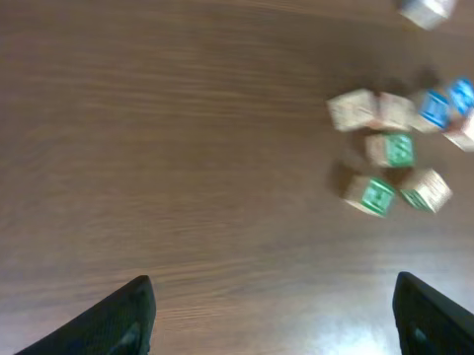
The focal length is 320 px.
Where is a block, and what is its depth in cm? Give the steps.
Position in the image: (426, 191)
Edge pixels: (411, 175), (441, 205)
Size in the image = sqrt((441 - 411)**2 + (205 - 175)**2) = 42 px
Real size ~ 4.3 cm
Depth = focal length * real size / size in the image = 320 * 4.3 / 42 = 32.8 cm
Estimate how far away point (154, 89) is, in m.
0.283
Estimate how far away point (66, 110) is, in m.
0.265
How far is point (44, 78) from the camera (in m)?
0.261
